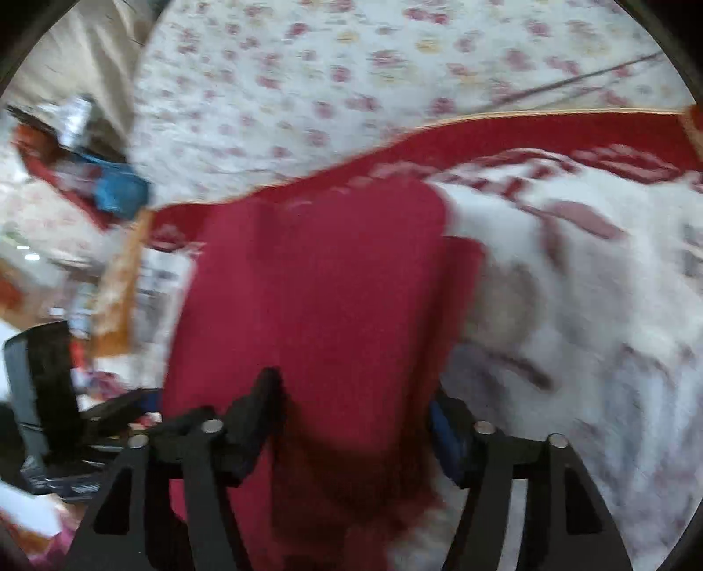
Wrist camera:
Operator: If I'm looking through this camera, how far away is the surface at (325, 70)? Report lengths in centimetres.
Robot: 26 cm
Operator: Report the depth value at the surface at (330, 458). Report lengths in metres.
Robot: 0.09 m
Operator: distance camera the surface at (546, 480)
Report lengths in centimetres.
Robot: 5 cm
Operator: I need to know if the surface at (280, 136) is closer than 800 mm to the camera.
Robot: Yes
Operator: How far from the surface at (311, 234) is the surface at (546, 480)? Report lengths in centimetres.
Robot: 14 cm
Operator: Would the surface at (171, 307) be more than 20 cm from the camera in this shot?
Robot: Yes
